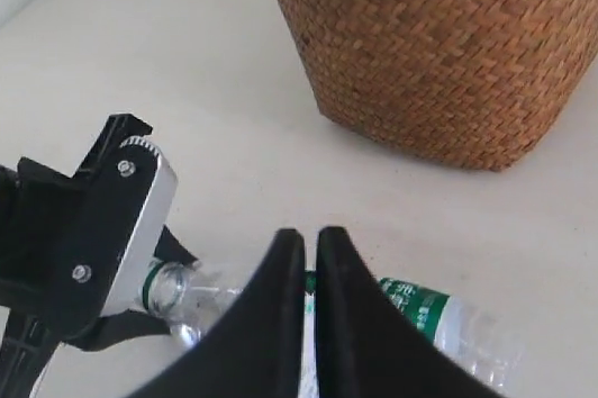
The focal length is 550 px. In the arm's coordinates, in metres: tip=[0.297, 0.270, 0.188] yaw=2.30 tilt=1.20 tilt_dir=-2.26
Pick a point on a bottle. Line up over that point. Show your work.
Bottle: at (437, 317)
Where the gripper would land: below the picture
Offset right in the picture ≈ 0.011 m
Offset up in the picture ≈ 0.057 m
Picture right, in the arm's axes = (cos(yaw), sin(yaw)) = (cos(2.30), sin(2.30)) = (-0.666, 0.746)
Picture up, in the arm's axes = (-sin(yaw), cos(yaw)) = (-0.746, -0.666)
Move = offset right * picture right + offset up * picture up = 0.011 * (-0.666, 0.746) + 0.057 * (-0.746, -0.666) = (-0.050, -0.030) m
Goal = tip + move = (0.297, 0.270) + (-0.050, -0.030) = (0.247, 0.240) m
Distance to move = sqrt((-0.050)^2 + (-0.030)^2) = 0.058 m
Lined up before moving (within 0.02 m)? 0.058 >= 0.02, so no
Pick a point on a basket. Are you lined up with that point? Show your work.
Basket: at (449, 20)
Where the gripper would land: below the picture
Offset right in the picture ≈ 0.049 m
Offset up in the picture ≈ 0.168 m
Picture right, in the arm's axes = (cos(yaw), sin(yaw)) = (cos(2.30), sin(2.30)) = (-0.666, 0.746)
Picture up, in the arm's axes = (-sin(yaw), cos(yaw)) = (-0.746, -0.666)
Move = offset right * picture right + offset up * picture up = 0.049 * (-0.666, 0.746) + 0.168 * (-0.746, -0.666) = (-0.158, -0.075) m
Goal = tip + move = (0.297, 0.270) + (-0.158, -0.075) = (0.139, 0.195) m
Distance to move = sqrt((-0.158)^2 + (-0.075)^2) = 0.175 m
Lined up (within 0.02 m)? 0.175 >= 0.02, so no
